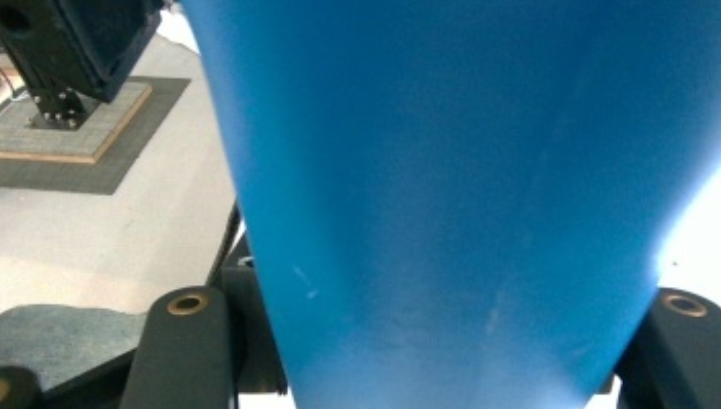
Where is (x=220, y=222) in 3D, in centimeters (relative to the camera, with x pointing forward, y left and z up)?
(112.7, 35.1, -4.6)

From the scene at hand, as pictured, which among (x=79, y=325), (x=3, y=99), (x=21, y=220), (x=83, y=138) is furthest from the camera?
(x=3, y=99)

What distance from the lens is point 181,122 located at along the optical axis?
4.722 ft

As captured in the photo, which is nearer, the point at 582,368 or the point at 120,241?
the point at 582,368

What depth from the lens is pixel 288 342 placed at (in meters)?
0.070

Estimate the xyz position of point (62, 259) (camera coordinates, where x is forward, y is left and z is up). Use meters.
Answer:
(1.060, 0.706, -0.131)

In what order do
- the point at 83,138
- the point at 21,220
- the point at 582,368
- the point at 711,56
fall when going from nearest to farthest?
the point at 711,56 → the point at 582,368 → the point at 21,220 → the point at 83,138

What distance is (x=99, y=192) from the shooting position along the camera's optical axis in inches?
47.98

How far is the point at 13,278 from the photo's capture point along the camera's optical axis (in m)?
1.028

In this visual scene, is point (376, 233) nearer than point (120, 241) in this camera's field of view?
Yes

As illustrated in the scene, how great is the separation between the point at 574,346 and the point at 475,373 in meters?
0.014

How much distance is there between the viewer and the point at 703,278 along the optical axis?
247 millimetres

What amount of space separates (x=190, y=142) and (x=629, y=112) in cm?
144.4

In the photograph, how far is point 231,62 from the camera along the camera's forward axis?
1.58 inches

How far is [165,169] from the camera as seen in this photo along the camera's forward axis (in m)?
1.276

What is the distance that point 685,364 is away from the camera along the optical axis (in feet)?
0.196

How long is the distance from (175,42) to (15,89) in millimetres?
584

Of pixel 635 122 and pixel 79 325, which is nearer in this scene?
pixel 635 122

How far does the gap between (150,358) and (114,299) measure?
1.065 m

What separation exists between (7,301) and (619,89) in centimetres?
126.3

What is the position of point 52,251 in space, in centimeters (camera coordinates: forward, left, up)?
(108.1, 74.5, -11.4)

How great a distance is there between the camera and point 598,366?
7.0cm

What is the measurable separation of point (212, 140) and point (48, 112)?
0.565m
